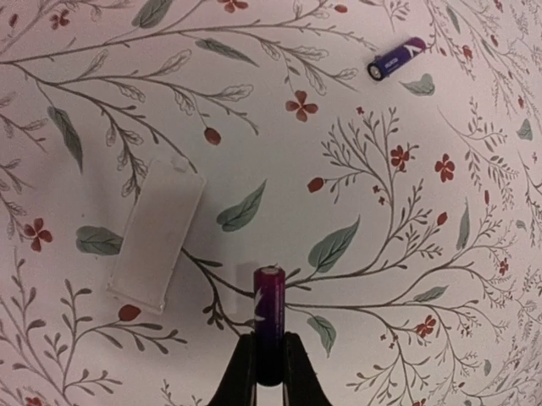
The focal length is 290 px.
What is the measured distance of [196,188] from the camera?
116 mm

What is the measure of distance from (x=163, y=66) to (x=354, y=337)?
0.523 feet

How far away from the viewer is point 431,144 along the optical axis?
143mm

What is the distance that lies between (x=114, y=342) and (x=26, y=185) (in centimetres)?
8.1

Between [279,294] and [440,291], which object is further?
[440,291]

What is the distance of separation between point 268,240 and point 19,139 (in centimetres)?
12.5

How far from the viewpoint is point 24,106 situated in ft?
0.31

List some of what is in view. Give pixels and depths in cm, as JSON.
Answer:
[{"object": "dark purple battery", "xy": [269, 305], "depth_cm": 8.5}]

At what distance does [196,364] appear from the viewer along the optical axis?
117mm

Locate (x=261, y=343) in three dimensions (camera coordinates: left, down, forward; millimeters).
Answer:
(2, 46, 85)

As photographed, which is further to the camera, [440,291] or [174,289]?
[440,291]

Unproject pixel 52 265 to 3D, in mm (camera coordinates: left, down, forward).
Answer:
(95, 29, 101)

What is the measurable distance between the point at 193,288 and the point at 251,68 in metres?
0.10

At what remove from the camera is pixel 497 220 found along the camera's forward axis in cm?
16.1

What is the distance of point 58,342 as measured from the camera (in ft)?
0.33

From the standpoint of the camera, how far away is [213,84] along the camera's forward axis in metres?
0.12

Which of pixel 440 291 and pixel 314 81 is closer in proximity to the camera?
pixel 314 81

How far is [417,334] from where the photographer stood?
0.478ft
